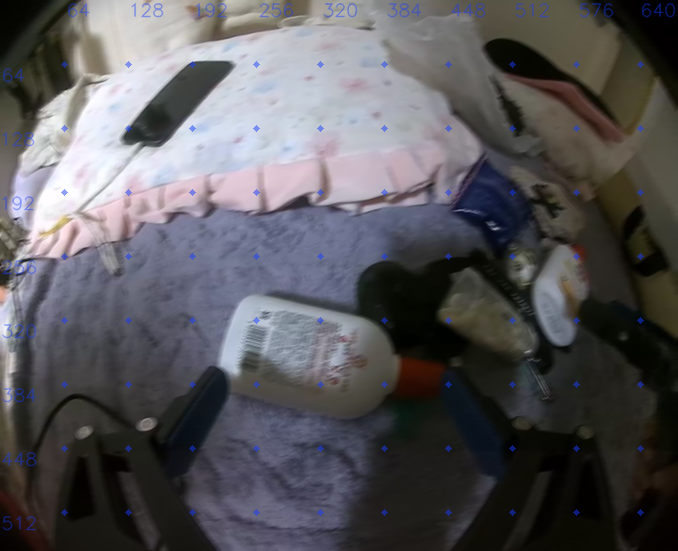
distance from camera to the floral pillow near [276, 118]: 18.9 cm.
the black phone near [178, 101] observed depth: 20.1 cm.
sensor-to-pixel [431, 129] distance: 19.5 cm.
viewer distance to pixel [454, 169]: 19.8 cm.
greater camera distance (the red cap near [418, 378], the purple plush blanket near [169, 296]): The purple plush blanket.
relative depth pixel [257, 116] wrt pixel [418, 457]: 5.8 cm.
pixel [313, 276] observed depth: 18.1 cm.
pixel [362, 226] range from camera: 20.1 cm.
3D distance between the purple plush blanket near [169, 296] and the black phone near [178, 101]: 24.0 cm.
